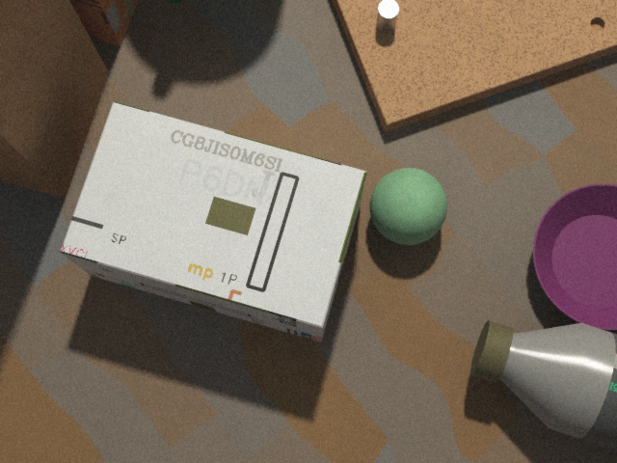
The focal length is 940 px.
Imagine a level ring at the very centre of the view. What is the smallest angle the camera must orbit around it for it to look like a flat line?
about 78 degrees
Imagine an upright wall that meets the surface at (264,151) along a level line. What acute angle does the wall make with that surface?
about 90 degrees
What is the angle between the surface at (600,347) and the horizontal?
about 32 degrees
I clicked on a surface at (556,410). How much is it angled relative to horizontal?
about 56 degrees
